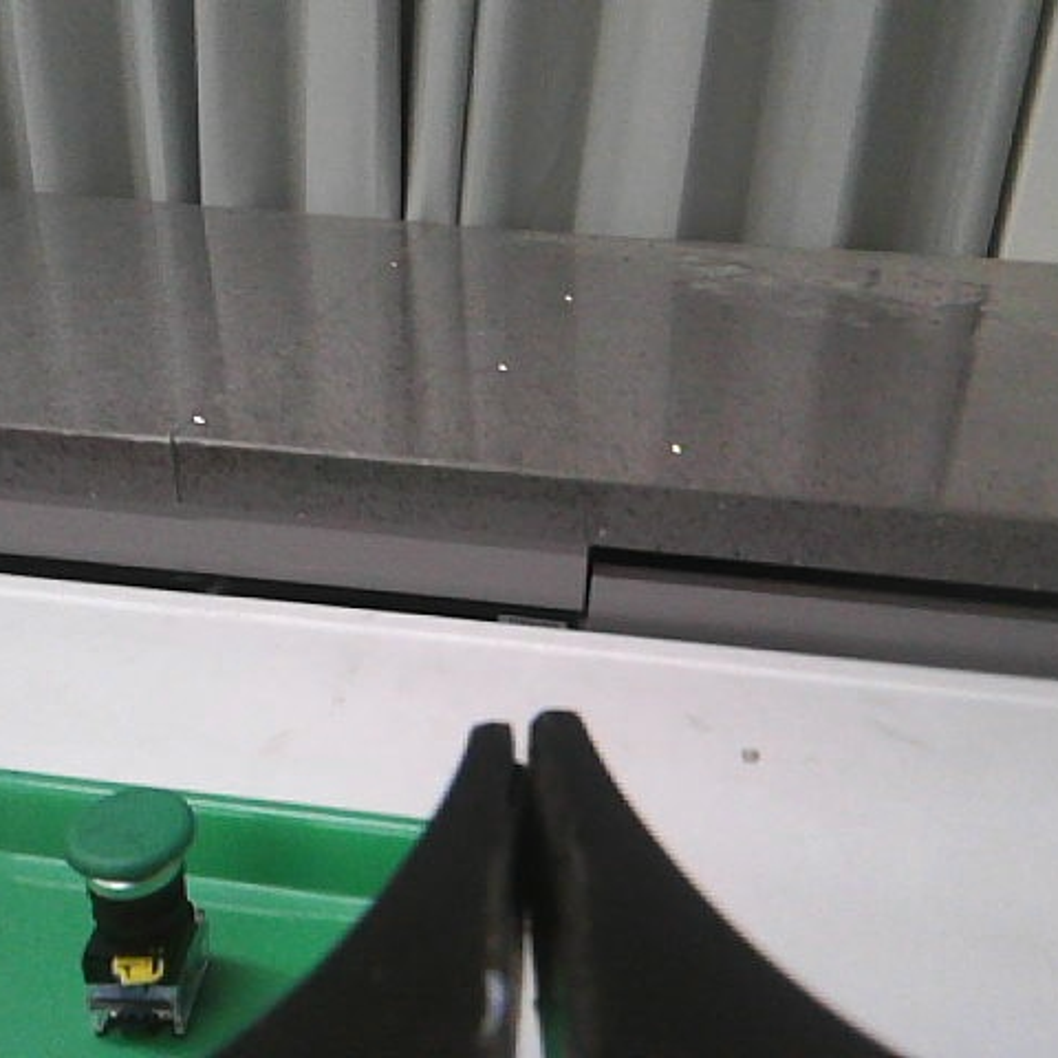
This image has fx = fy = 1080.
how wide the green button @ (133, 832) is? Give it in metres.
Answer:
Around 0.037 metres, I'd say.
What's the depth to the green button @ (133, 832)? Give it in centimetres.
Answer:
34.1 centimetres from the camera.
